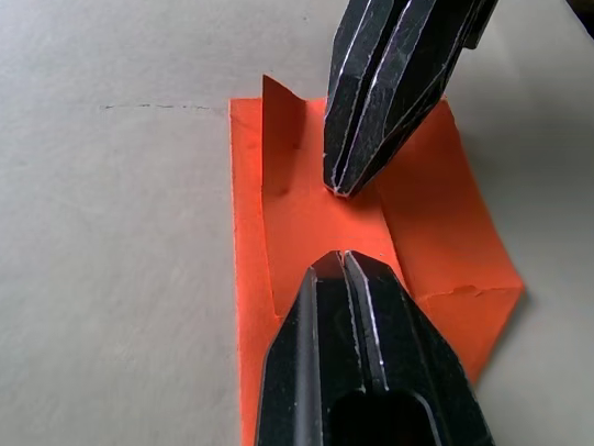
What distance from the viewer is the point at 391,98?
10.5cm

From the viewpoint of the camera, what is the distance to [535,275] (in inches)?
4.40

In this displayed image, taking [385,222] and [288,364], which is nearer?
[288,364]

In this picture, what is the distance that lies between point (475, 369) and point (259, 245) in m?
0.06

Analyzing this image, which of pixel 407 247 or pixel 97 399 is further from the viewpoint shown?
pixel 407 247

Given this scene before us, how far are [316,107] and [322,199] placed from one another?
0.04 meters

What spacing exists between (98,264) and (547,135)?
0.15 metres

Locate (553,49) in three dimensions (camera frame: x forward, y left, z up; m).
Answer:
(0.183, -0.111, 0.075)

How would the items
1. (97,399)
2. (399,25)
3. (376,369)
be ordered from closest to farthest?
(376,369) < (97,399) < (399,25)

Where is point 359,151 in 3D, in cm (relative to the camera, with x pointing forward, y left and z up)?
(11.2, -1.6, 1.8)

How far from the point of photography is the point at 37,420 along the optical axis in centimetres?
8.0

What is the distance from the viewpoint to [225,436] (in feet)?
0.27

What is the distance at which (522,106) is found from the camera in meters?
0.16

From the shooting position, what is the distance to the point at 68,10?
0.16 meters

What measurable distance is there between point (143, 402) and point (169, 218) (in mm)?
46

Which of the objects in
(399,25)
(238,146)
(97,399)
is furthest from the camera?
(238,146)

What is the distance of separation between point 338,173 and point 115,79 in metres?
0.08

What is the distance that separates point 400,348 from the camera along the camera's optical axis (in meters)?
0.06

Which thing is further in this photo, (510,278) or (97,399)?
(510,278)

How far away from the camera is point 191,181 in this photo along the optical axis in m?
0.12

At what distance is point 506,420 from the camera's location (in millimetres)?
88

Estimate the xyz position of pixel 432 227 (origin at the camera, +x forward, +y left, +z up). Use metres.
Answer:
(0.118, -0.037, -0.001)

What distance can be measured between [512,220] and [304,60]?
9.2cm
